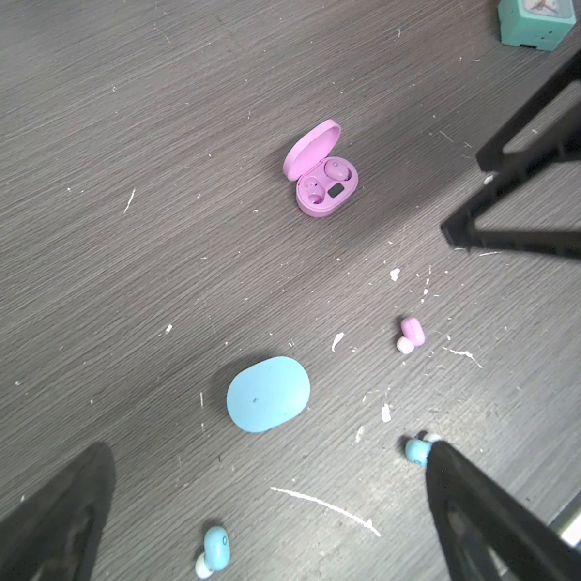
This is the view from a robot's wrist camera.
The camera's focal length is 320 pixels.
- Determine the lateral and vertical displacement of the end effector required to align it with the pink charging case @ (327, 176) in the gripper's frame.
- 0.056 metres to the right and 0.035 metres up.
- What's the along-axis gap between the gripper tips and the pink charging case?
- 0.227 metres.
